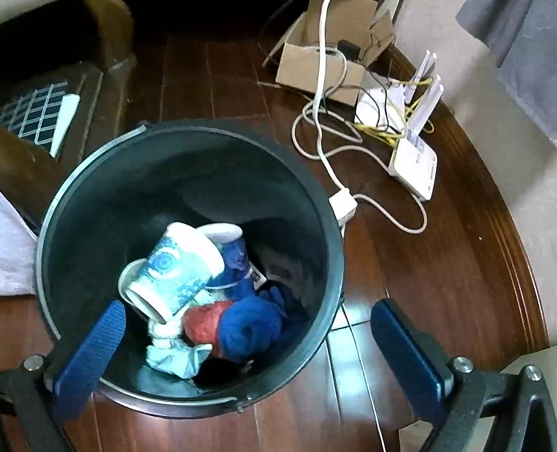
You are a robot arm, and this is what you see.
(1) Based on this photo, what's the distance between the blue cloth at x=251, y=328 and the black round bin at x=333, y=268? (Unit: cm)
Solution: 10.3 centimeters
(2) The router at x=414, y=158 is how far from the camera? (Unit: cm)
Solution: That's 56.2 centimeters.
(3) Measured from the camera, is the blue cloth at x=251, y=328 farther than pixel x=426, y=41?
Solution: no
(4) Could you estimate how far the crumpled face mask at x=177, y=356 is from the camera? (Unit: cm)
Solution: Close to 25.9 centimeters.
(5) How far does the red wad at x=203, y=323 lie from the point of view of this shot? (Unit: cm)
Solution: Roughly 27.8 centimeters from the viewpoint.
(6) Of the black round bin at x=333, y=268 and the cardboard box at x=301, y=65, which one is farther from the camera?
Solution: The cardboard box is more distant.
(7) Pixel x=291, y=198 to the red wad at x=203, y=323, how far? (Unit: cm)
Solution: I get 15.0 centimeters.
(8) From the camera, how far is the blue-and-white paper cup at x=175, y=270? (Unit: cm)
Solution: Its depth is about 26.0 centimeters.
